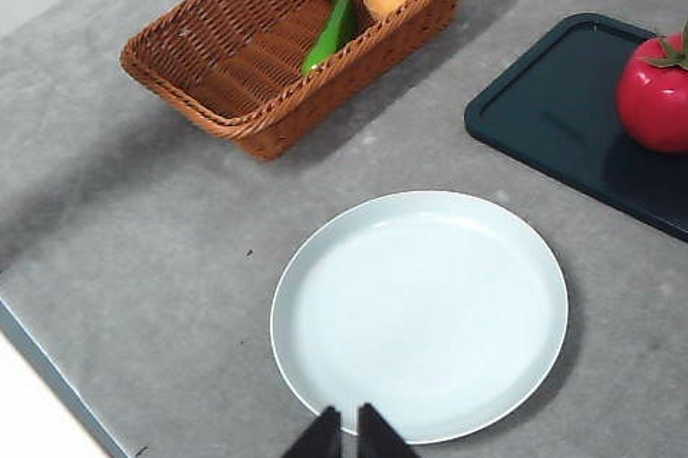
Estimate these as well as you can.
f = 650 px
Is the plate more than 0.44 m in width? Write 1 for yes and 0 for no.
0
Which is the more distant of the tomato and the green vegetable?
the green vegetable
